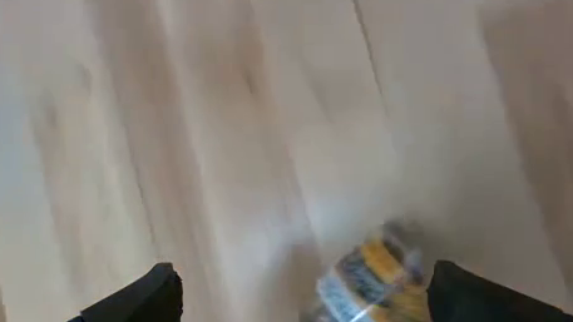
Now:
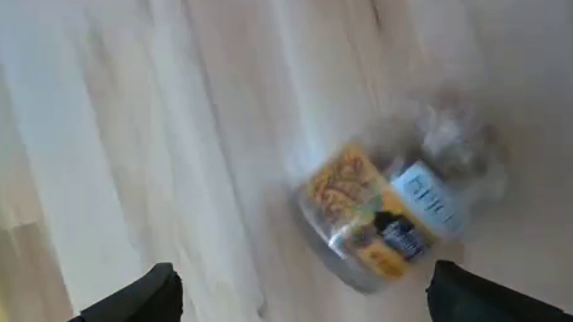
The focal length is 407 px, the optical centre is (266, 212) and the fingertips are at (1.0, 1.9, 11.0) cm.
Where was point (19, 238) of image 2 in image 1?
out of view
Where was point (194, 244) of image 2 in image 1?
[116, 268]
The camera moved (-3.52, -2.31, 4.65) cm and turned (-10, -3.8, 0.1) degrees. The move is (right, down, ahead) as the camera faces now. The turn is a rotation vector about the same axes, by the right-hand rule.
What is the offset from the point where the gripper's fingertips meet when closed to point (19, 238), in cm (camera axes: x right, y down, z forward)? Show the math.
In image 1: out of view, so can't triangulate
Depth by eye ≈ 21.0 cm
Right of the camera ≈ -12.9 cm
Down from the camera ≈ 1.4 cm
From the fingertips = (right, down, depth) − fingertips = (-12.9, 1.4, 21.0) − (1.0, 1.9, 11.0) = (-13.9, -0.5, 10.0) cm
If I closed now, would that point be between the fingertips? no
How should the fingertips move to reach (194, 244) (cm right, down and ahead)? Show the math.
In image 1: (116, 268)
Lens distortion: small
Without the rotation = (116, 268) rotated by (10, 3.8, -0.1) degrees = (147, 196)
Disparity in y = 196 − 244 = -48 px
Pixels from centre = 196 − 212 = -16 px
Depth = (focal length × move down − pixels from centre × move ahead) ÷ disparity = (407 × (-2.31) − (-16) × 4.65) ÷ (-48) = (-940.17 − (-74.4)) ÷ (-48) = -865.77 ÷ (-48) = 18.0 cm
Right of the camera = (x − centre x) × depth ÷ focal length = (194 − 266) × 18.0 ÷ 407 = -3.2 cm
Down from the camera = (y − centre y) × depth ÷ focal length = (244 − 212) × 18.0 ÷ 407 = 1.4 cm
From the fingertips = (right, down, depth) − fingertips = (-3.2, 1.4, 18.0) − (1.0, 1.9, 11.0) = (-4.2, -0.5, 7.0) cm
If I closed now, would that point be between the fingertips? no
